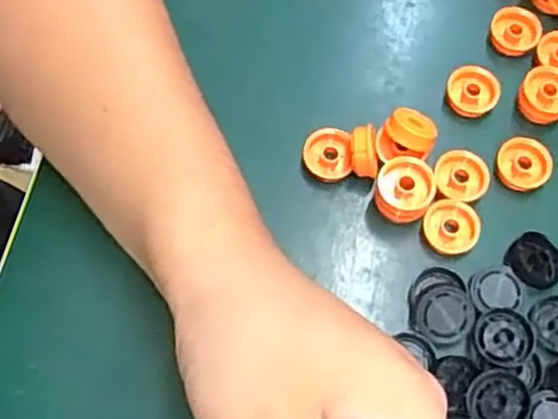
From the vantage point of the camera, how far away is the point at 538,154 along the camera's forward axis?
0.35 m

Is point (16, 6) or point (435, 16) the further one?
point (435, 16)

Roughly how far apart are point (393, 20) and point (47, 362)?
0.24 m

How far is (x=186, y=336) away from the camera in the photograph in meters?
0.24

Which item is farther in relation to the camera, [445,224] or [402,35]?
[402,35]

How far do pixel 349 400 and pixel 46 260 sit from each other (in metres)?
0.17

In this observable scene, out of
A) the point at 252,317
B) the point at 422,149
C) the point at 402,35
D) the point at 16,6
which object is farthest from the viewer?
the point at 402,35

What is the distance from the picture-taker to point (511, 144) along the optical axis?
362 mm

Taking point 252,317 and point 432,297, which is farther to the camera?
point 432,297

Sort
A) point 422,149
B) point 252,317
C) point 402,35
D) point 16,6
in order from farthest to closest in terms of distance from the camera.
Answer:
1. point 402,35
2. point 422,149
3. point 16,6
4. point 252,317

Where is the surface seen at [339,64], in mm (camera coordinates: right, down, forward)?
(31, -75, 381)

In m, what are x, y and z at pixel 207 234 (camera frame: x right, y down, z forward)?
(-0.024, 0.009, 0.257)

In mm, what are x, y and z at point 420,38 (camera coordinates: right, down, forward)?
(76, -91, 391)

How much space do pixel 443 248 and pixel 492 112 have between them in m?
0.08

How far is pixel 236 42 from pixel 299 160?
7.6 cm

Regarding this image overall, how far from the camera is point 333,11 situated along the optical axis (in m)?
0.39

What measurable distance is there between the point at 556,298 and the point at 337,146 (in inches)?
4.83

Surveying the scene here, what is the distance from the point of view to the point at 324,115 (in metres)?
0.37

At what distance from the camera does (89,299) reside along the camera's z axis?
1.112 feet

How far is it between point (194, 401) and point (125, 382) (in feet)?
0.33

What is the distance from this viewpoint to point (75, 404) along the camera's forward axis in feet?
1.08

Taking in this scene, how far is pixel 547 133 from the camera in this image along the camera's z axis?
1.227 ft

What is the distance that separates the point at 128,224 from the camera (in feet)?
0.92
